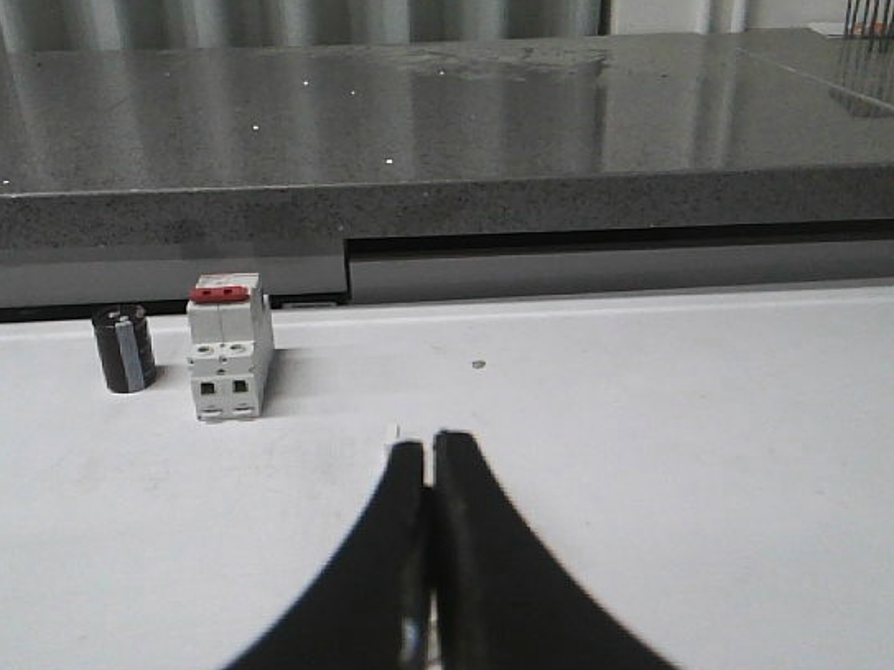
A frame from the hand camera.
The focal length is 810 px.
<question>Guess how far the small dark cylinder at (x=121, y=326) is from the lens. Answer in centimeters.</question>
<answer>Roughly 47.2 cm.</answer>
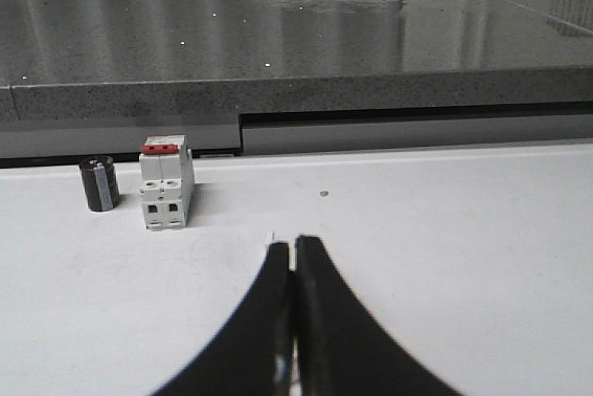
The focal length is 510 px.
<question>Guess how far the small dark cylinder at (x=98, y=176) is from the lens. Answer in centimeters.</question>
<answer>Roughly 47.5 cm.</answer>
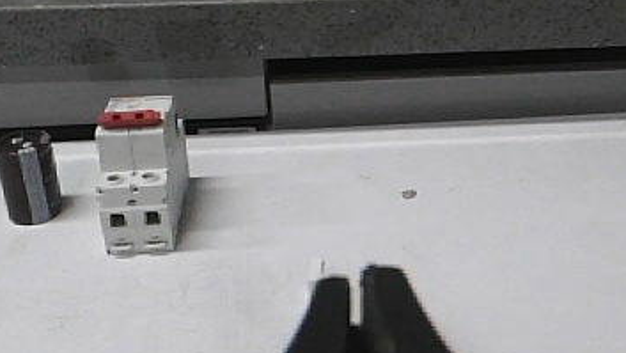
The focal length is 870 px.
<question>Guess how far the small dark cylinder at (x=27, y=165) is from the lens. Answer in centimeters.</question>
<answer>Roughly 47.5 cm.</answer>
